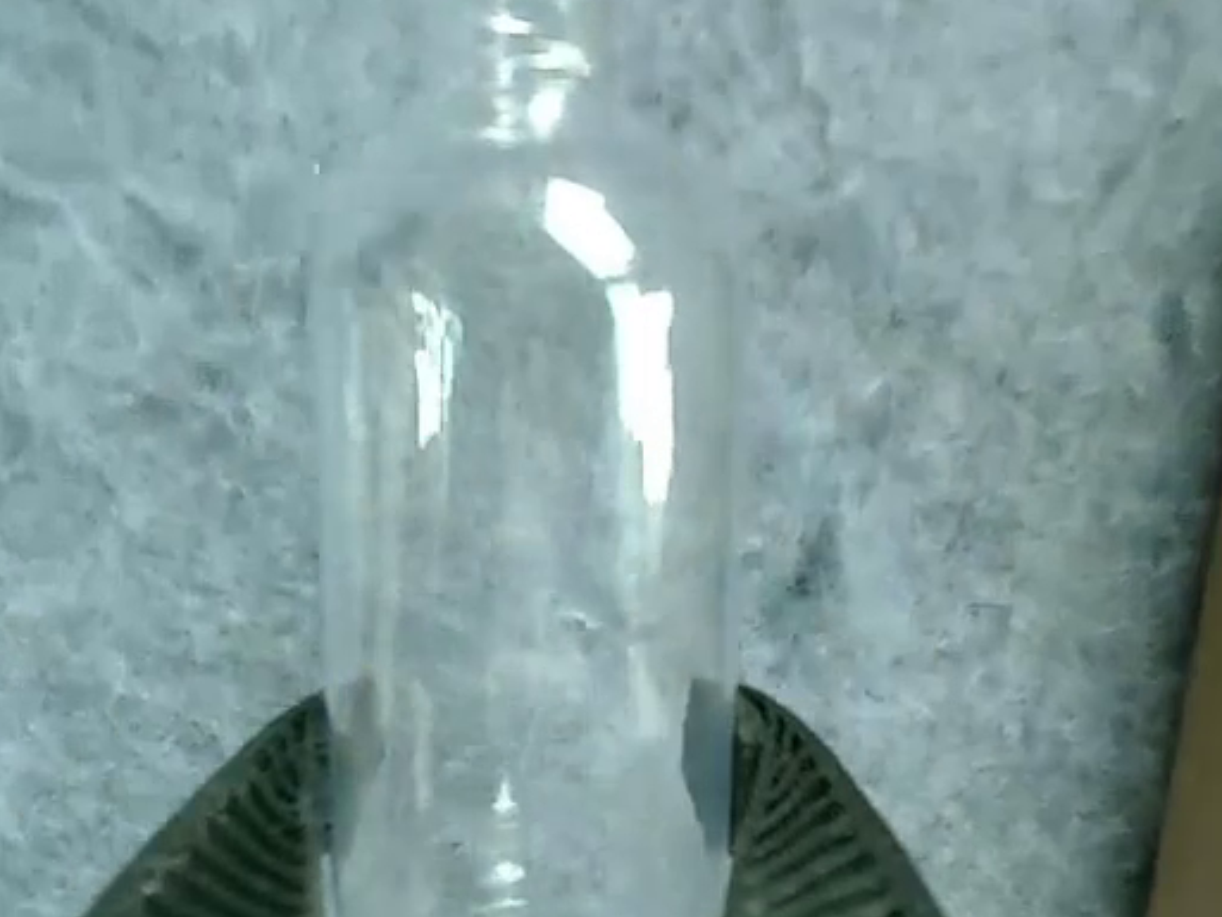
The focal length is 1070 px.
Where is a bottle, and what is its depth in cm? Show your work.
Location: (525, 301)
Endpoints: (322, 516), (732, 516)
Size in pixels = 732 - 322 = 410 px
Real size ≈ 6.1 cm
Distance = focal length * real size / size in pixels = 1070 * 6.1 / 410 = 15.9 cm
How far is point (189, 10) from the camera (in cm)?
15.3
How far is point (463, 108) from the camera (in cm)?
15.9
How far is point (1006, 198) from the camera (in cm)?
17.4
